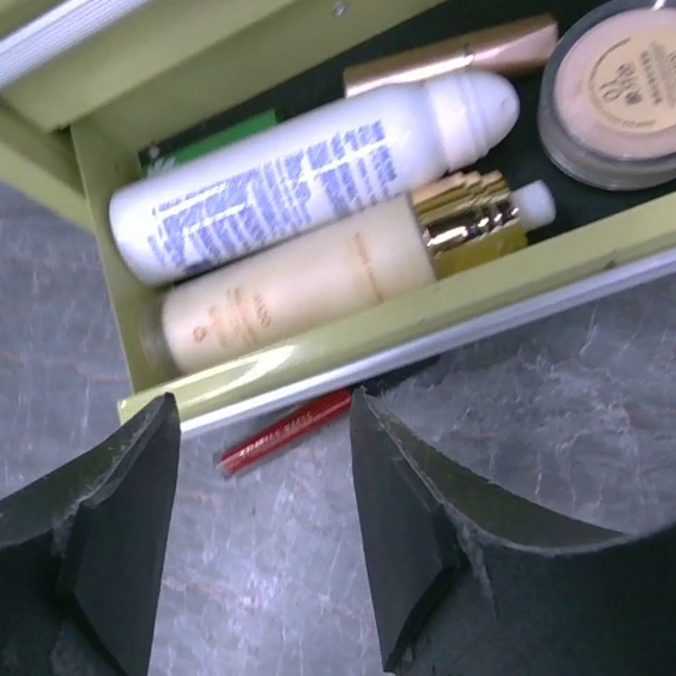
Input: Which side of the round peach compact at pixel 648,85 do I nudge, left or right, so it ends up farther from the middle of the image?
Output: left
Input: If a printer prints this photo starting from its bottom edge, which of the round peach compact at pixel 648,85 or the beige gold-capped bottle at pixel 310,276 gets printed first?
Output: the beige gold-capped bottle
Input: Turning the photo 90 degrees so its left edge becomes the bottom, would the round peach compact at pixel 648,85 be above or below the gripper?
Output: above
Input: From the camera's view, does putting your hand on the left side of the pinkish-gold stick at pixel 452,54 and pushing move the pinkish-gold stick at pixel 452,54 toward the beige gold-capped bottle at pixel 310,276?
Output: no
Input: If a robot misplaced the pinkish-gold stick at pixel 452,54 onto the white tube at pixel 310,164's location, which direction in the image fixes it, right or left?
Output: right
